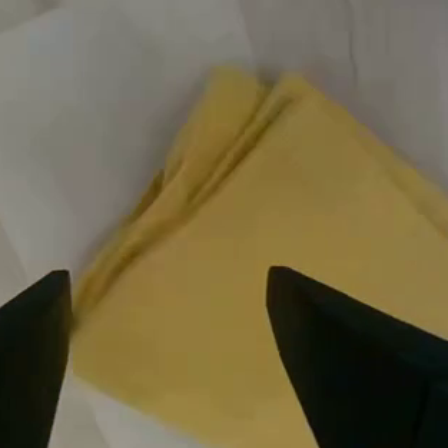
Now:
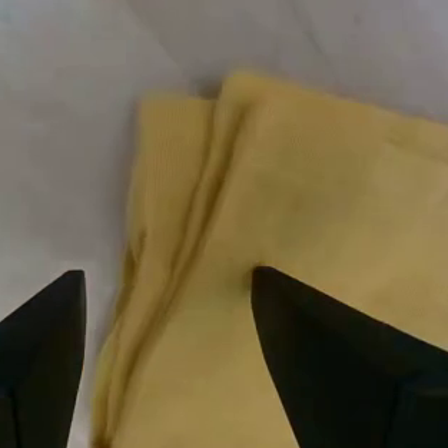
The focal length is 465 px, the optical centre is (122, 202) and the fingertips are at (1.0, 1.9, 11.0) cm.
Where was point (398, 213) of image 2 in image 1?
[361, 228]
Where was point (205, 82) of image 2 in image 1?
[266, 72]
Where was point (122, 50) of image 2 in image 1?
[218, 25]
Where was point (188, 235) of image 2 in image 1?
[213, 176]
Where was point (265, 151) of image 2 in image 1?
[288, 138]
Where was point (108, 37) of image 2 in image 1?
[212, 12]
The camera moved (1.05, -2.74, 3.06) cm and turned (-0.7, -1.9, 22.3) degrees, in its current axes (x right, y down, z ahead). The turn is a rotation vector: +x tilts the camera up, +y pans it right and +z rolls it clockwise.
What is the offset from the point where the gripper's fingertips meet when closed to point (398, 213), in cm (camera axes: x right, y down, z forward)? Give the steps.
Match in image 1: (361, 228)
Lens distortion: small
With the camera's turn undone = (361, 228) rotated by (0.7, 1.9, -22.3) degrees = (371, 126)
Parallax in y = 126 - 213 = -87 px
Pixels from centre = 126 - 202 = -76 px
Depth = (focal length × move down - pixels from centre × move ahead) / parallax = (465 × (-2.74) - (-76) × 3.06) / (-87) = (-1274.1 - (-232.56)) / (-87) = -1041.54 / (-87) = 12.0 cm
Right of the camera = (x - centre x) × depth / focal length = (398 - 122) × 12.0 / 465 = 7.1 cm
Down from the camera = (y - centre y) × depth / focal length = (213 - 202) × 12.0 / 465 = 0.3 cm
Offset = (right, down, depth) - fingertips = (7.1, 0.3, 12.0) - (1.0, 1.9, 11.0) = (6.1, -1.6, 1.0) cm
Is that point where the fingertips would close? no
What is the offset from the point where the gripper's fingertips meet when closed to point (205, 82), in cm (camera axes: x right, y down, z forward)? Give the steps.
Match in image 1: (266, 72)
Lens distortion: small
With the camera's turn undone = (266, 72) rotated by (0.7, 1.9, -22.3) degrees = (221, 16)
Parallax in y = 16 - 82 = -66 px
Pixels from centre = 16 - 202 = -186 px
Depth = (focal length × move down - pixels from centre × move ahead) / parallax = (465 × (-2.74) - (-186) × 3.06) / (-66) = (-1274.1 - (-569.16)) / (-66) = -704.94 / (-66) = 10.7 cm
Right of the camera = (x - centre x) × depth / focal length = (205 - 122) × 10.7 / 465 = 1.9 cm
Down from the camera = (y - centre y) × depth / focal length = (82 - 202) × 10.7 / 465 = -2.8 cm
Offset = (right, down, depth) - fingertips = (1.9, -2.8, 10.7) - (1.0, 1.9, 11.0) = (0.9, -4.7, -0.3) cm
Is that point where the fingertips would close? no
